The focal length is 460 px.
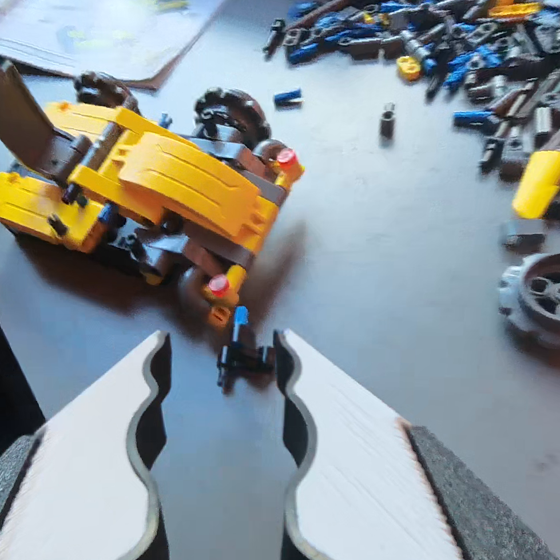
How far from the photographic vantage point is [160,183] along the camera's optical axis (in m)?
0.184

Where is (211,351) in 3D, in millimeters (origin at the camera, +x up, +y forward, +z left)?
(-32, 190, 30)

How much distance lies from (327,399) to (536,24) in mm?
255

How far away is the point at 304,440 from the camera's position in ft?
0.316

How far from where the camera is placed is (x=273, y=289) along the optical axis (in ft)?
0.678

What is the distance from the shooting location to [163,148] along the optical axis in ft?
0.629

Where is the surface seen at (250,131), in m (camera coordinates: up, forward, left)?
(0.063, 0.232, 0.016)

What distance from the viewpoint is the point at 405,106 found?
26.8 cm

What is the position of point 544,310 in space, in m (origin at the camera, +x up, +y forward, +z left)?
(-0.015, 0.178, -0.092)

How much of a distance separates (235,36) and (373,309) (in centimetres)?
22.7

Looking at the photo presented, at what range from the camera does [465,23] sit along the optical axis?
293 millimetres

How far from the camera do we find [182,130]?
286mm

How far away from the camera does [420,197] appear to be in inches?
8.96

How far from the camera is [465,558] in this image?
6.5cm
